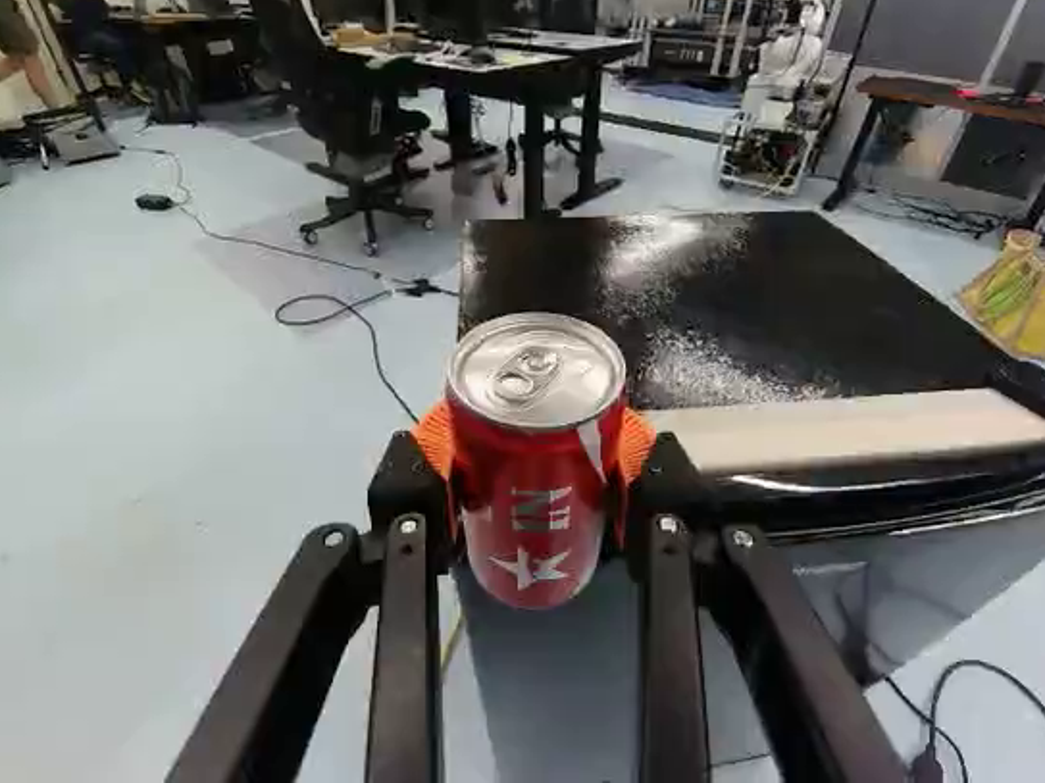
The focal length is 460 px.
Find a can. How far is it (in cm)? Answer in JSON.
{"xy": [537, 378], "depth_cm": 15.7}
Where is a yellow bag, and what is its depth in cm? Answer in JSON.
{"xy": [1028, 301], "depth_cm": 162.9}
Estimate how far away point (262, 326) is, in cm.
173.6
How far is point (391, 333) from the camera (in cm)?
171.9
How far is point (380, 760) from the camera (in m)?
0.078
